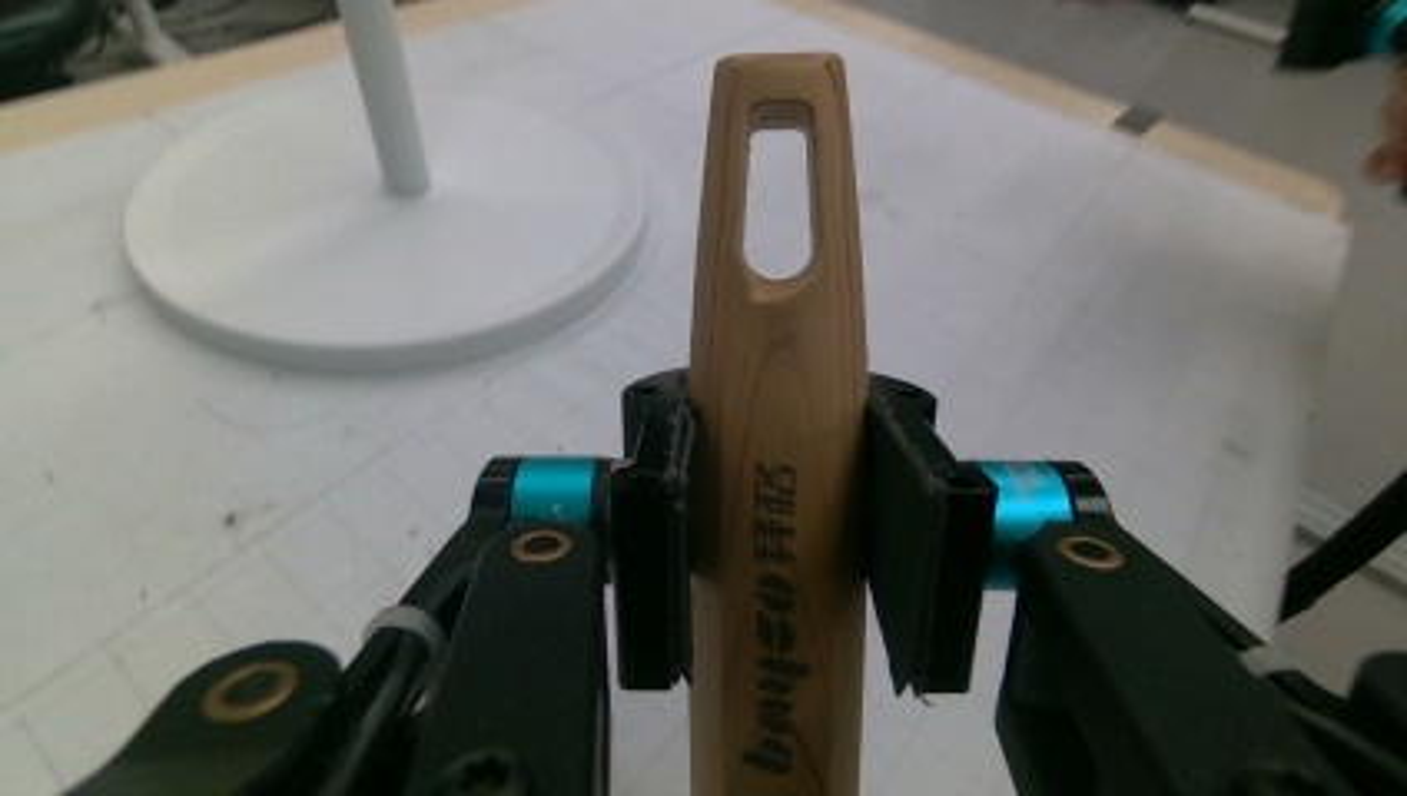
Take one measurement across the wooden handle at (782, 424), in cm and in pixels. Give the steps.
True span ≈ 1.7 cm
Endpoints: (705, 424), (861, 424)
Span in the image = 861 - 705 = 156 px
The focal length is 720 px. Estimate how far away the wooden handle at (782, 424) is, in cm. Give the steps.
Distance from the camera = focal length * true span / span in the image = 720 * 1.7 / 156 = 7.8 cm
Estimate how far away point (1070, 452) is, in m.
0.261
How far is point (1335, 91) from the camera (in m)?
2.286
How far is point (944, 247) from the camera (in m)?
0.342
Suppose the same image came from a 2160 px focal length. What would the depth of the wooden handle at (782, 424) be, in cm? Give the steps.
Distance from the camera = focal length * true span / span in the image = 2160 * 1.7 / 156 = 23.5 cm
